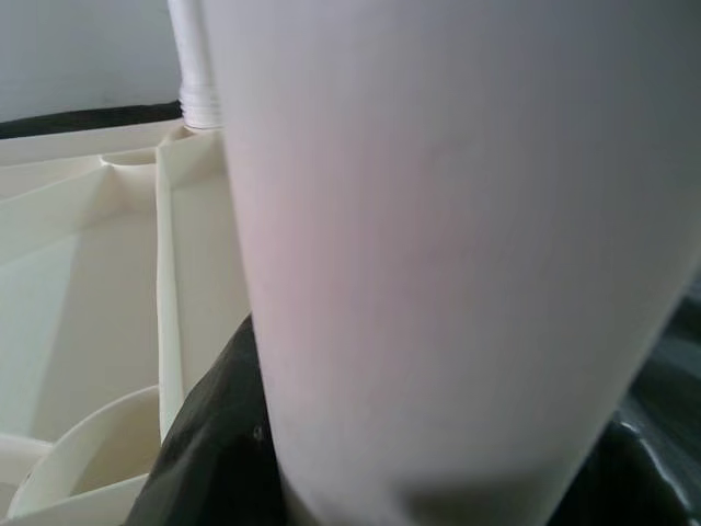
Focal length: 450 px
Between the surface at column 605, row 193 and the surface at column 567, row 49, what's the distance?
0.6 in.
Between the surface at column 276, row 423 and the surface at column 466, row 205, what's the distance?
1.5 in.
Between the surface at column 409, row 316 and the surface at column 400, row 34, what's the distance?
1.1 in.
Depth to the surface at column 567, row 49, please.
1.5 in.
Tell me which of the surface at column 53, row 279 and the surface at column 466, row 205 sits nearer to the lens.
The surface at column 466, row 205.
Tell me the distance from the viewpoint to the surface at column 400, row 34.
1.6 in.
Depth to the surface at column 276, row 423, please.
2.4 in.
What's the distance to the surface at column 605, row 193 from the camera position?
1.8 in.
